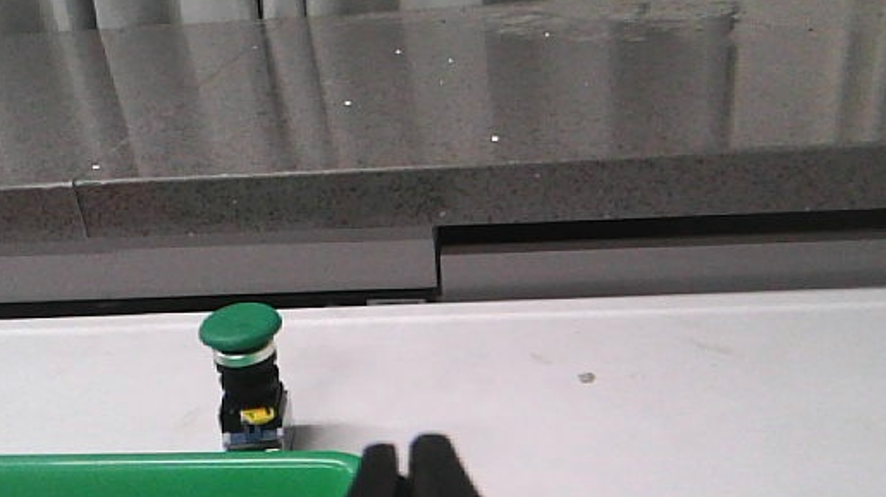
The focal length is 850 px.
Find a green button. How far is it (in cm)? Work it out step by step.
Location: (241, 327)
Edges: (200, 328), (279, 328)
Span in the image = 279 - 200 = 79 px
Physical span ~ 3.7 cm
Distance = focal length * physical span / span in the image = 850 * 3.7 / 79 = 39.8 cm
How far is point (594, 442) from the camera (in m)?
0.417
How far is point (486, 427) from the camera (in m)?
0.436
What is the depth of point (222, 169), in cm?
53.8
